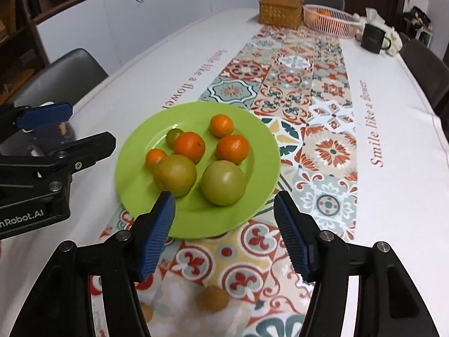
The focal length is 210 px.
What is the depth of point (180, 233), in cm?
19.6
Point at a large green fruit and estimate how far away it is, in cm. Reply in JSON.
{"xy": [222, 181], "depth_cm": 21.0}
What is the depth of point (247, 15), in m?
0.830
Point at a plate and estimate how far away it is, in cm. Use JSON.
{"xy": [197, 219], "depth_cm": 21.2}
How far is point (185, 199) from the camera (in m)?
0.239
